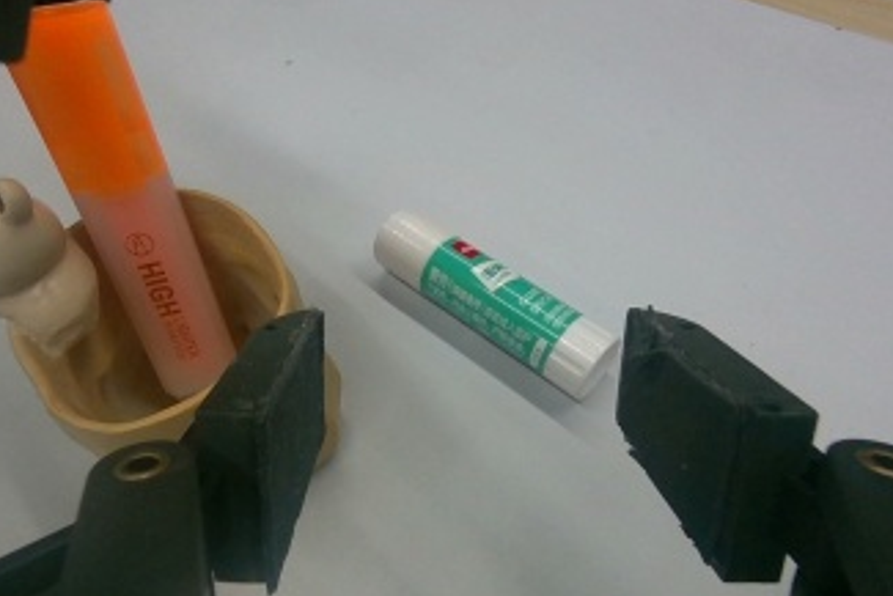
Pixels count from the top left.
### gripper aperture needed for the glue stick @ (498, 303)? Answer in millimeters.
approximately 24 mm

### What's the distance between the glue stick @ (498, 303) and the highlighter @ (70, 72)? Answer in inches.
approximately 5.4 in

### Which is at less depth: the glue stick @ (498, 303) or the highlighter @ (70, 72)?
the highlighter

